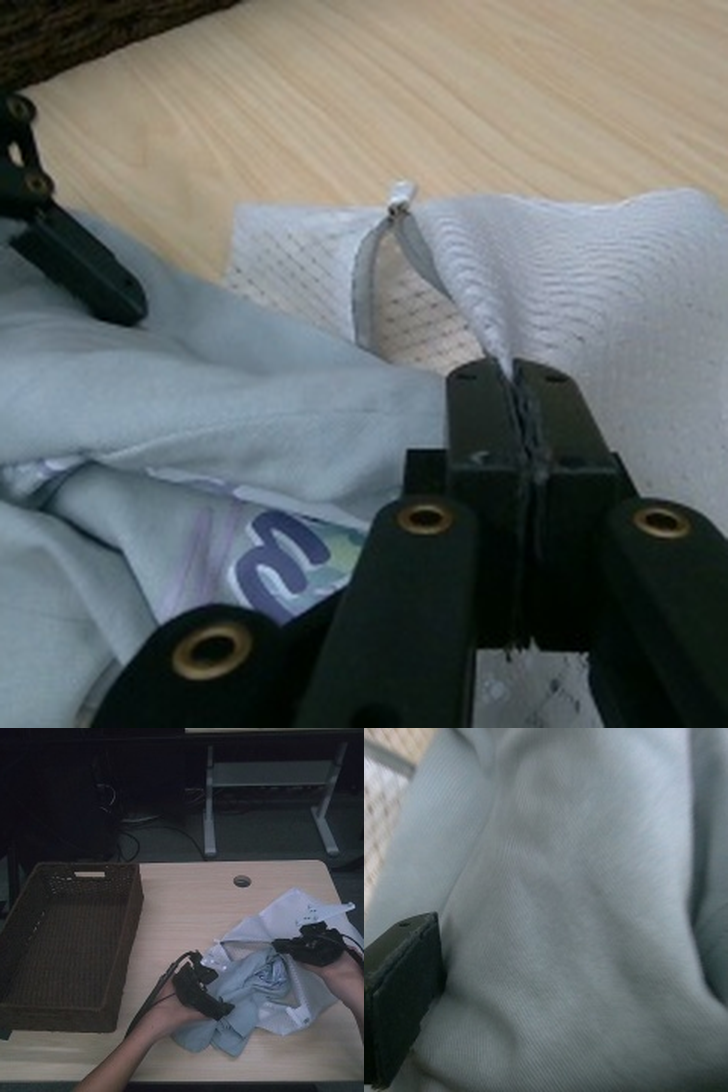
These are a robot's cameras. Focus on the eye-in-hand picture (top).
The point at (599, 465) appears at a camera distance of 7.5 centimeters.
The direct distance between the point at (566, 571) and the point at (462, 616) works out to 2.5 centimeters.
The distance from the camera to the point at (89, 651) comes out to 18.8 centimeters.
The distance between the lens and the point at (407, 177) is 27.7 centimeters.
